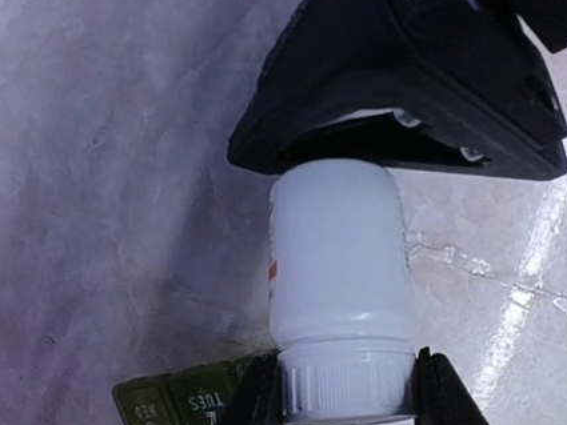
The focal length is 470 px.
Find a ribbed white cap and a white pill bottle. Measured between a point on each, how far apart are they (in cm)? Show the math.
Ribbed white cap: pixel (350, 383), depth ≈ 8.0 cm
White pill bottle: pixel (342, 308), depth ≈ 8.6 cm
Gap in the image plane ≈ 1.3 cm
Depth gap = 8.6 − 8.0 = 0.6 cm
Straight-line distance = √(gap in the image plane² + depth gap²) = √(1.3² + 0.6²) = 1.4 cm
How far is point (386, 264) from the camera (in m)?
0.095
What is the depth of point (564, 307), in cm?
19.4
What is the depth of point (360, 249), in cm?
9.4
